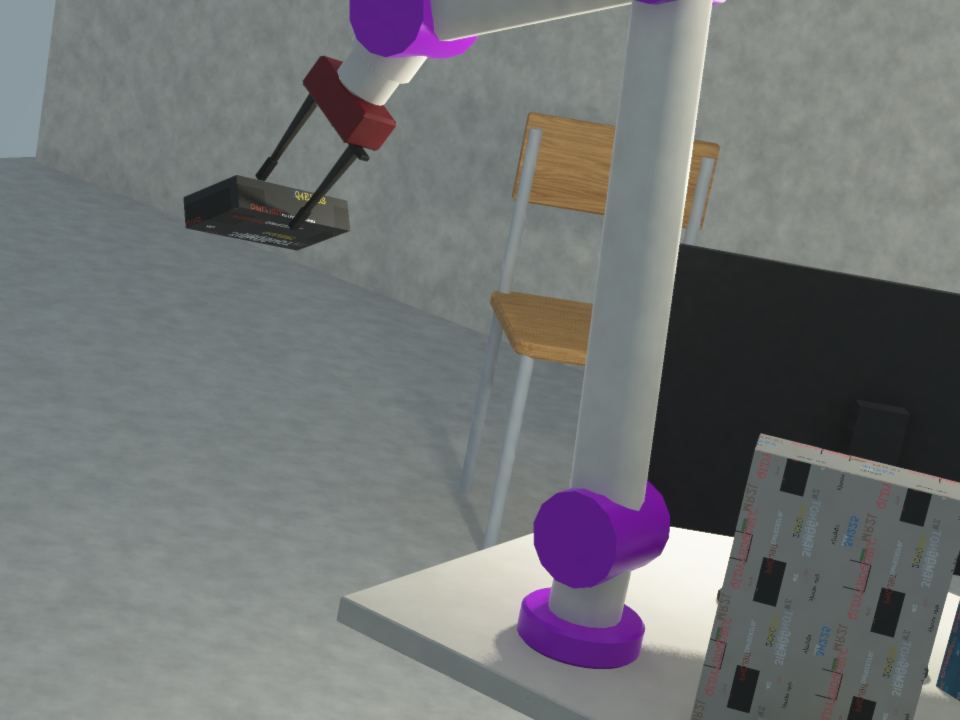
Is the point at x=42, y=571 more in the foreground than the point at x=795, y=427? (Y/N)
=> N
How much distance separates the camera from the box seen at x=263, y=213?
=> 214 centimeters
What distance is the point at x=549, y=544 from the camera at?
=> 197 centimeters
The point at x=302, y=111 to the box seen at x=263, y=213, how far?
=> 13 centimeters
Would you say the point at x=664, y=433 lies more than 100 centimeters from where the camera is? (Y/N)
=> Y
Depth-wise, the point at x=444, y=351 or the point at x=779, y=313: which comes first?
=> the point at x=779, y=313
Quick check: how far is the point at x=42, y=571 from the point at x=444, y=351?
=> 206 centimeters
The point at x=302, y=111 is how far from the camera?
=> 217 centimeters
